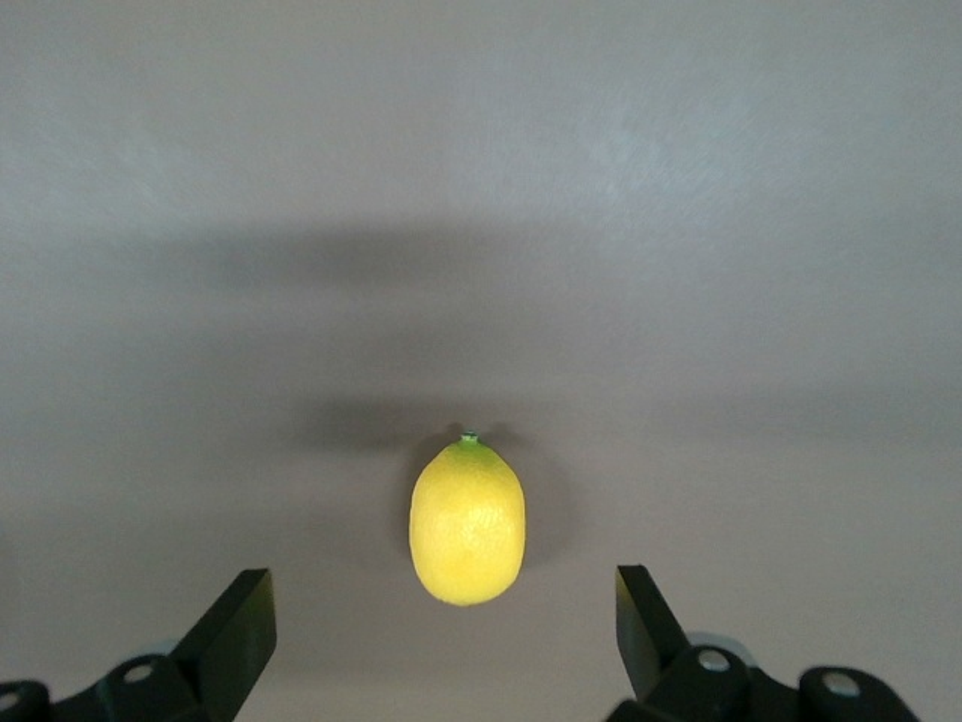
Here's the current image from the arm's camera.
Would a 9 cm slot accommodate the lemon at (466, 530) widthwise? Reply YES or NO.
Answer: YES.
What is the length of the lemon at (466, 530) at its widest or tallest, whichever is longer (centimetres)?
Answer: 8.8 cm.
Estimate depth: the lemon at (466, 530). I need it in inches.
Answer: 11.0 in.
